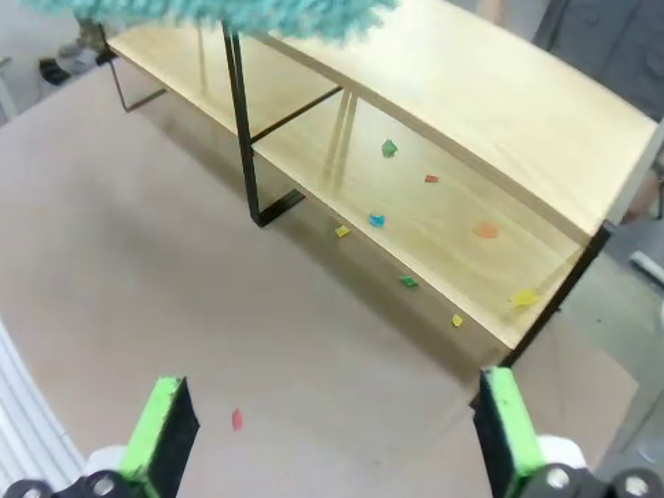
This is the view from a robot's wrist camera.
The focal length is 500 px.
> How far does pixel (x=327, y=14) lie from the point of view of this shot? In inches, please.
12.1 inches
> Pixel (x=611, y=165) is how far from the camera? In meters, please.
0.357 meters
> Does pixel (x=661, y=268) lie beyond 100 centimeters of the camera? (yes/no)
yes
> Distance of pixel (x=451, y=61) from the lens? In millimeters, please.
427 millimeters
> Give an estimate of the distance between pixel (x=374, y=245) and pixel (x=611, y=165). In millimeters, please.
264 millimeters
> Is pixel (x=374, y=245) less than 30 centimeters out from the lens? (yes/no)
no
